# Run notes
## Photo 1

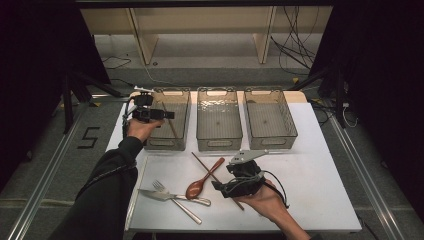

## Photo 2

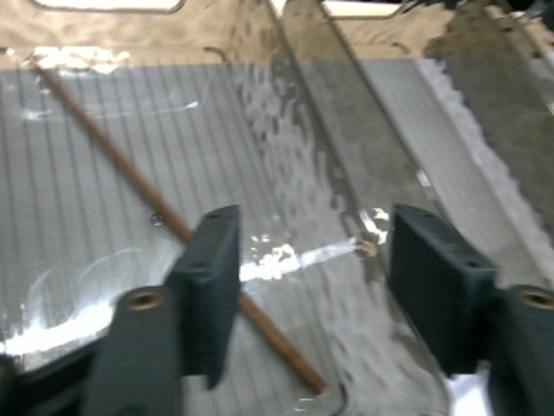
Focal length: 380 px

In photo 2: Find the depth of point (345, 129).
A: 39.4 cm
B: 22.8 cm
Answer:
B
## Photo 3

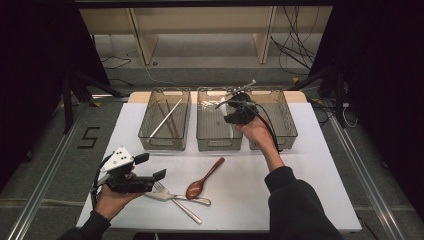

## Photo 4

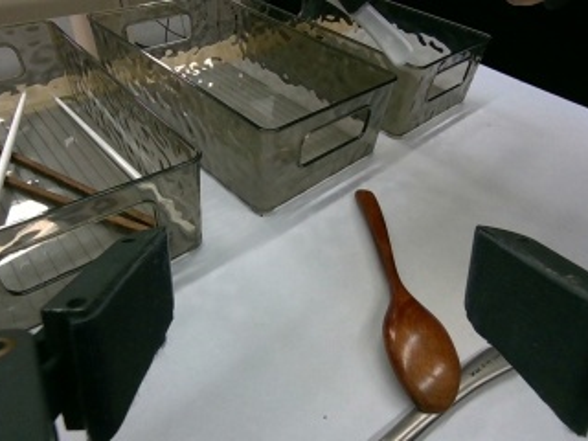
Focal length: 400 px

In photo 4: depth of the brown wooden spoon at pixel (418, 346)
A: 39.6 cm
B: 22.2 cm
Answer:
B
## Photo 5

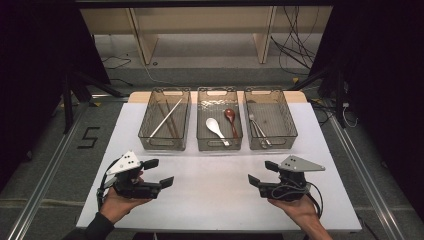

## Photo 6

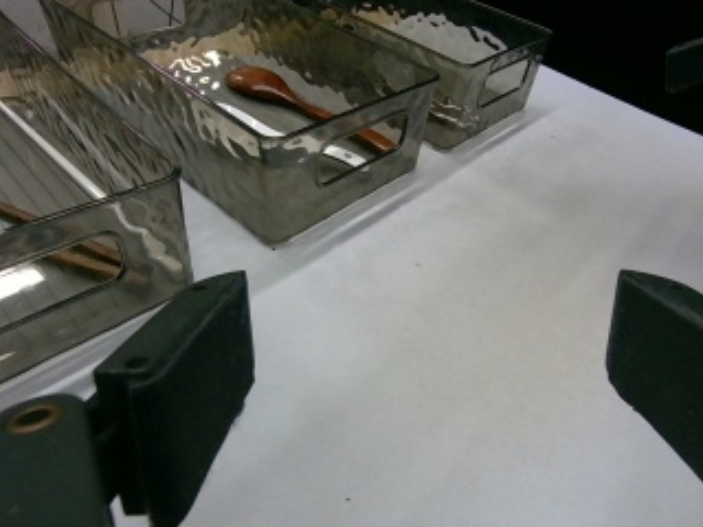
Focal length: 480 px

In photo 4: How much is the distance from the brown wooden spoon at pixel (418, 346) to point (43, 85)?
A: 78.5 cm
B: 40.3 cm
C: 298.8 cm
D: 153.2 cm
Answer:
B
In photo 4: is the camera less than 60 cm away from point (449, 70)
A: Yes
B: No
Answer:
A
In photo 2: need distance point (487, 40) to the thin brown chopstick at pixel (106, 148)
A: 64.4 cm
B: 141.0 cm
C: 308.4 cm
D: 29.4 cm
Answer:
D
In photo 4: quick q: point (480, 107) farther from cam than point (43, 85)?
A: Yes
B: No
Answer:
A
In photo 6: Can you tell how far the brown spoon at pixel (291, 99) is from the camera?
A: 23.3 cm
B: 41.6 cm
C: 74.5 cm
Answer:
B
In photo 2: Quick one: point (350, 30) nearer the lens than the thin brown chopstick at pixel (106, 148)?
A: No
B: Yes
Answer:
A
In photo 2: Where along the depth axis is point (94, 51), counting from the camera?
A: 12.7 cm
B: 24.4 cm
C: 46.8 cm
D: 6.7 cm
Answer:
B
